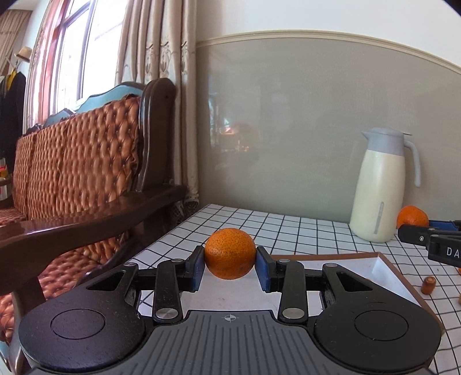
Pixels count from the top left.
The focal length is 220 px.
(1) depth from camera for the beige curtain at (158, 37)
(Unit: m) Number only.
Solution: 0.558
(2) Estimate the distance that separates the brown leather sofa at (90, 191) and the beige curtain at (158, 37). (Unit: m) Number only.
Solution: 0.571
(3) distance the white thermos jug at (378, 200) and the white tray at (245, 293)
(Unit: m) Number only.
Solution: 0.361
